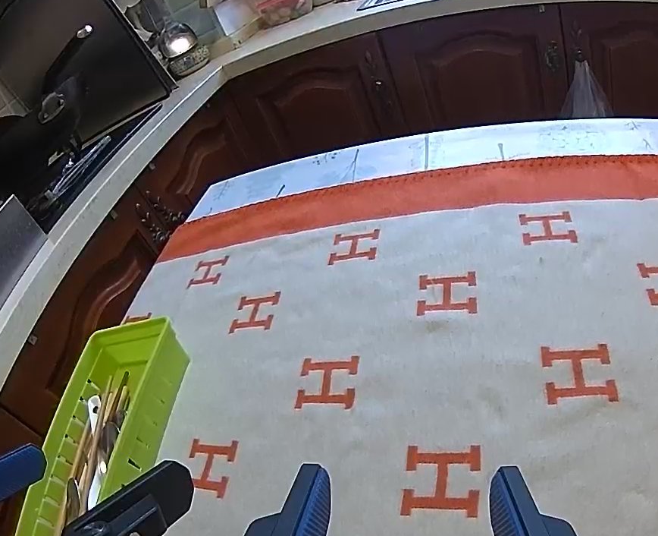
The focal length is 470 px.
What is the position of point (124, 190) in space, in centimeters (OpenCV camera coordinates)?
(-32.3, -13.3, 68.0)

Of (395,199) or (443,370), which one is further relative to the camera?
(395,199)

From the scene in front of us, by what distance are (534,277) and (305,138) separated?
84.0 centimetres

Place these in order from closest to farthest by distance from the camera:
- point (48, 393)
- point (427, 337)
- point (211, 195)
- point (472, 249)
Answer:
point (427, 337) → point (472, 249) → point (48, 393) → point (211, 195)

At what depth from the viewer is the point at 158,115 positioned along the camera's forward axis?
83.0 cm

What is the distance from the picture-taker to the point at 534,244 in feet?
1.158

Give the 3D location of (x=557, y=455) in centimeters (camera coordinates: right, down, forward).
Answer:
(12.8, 10.3, 22.3)

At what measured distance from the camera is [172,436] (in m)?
0.352

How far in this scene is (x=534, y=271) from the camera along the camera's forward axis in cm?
33.1

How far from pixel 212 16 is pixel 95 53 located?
0.349 metres

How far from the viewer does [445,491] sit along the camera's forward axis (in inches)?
9.26

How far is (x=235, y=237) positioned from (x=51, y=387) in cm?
31.5

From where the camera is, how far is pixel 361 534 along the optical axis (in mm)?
235

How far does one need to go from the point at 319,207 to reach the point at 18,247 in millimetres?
425

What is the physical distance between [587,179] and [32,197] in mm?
864

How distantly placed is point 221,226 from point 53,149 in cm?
48.9

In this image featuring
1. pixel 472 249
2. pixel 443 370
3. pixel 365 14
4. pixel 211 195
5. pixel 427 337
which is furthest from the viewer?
pixel 365 14

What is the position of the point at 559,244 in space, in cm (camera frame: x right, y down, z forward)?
(18.2, -2.5, 34.3)

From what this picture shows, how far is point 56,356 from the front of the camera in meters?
0.540

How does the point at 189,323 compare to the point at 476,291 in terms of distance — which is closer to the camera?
the point at 476,291

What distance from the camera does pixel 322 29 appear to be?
0.889m

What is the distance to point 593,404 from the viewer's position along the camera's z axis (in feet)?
0.774

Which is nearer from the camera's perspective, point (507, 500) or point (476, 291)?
point (507, 500)
